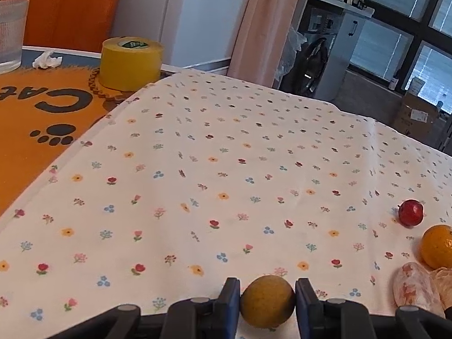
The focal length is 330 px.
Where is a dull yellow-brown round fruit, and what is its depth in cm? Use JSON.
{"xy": [268, 297], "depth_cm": 13.8}
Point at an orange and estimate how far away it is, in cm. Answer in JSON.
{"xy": [441, 244], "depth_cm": 24.3}
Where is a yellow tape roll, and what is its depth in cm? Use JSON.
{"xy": [132, 62], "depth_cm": 33.8}
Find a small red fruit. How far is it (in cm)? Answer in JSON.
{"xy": [410, 214], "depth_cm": 28.6}
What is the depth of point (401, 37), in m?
2.393
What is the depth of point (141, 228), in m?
0.196
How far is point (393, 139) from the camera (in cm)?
45.9
